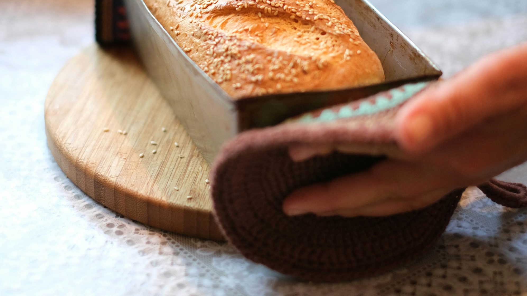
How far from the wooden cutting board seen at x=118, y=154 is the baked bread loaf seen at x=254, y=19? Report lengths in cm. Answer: 11.7
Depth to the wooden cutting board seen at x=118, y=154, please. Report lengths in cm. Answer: 47.1
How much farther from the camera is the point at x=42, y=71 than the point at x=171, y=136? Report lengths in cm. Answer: 8.1
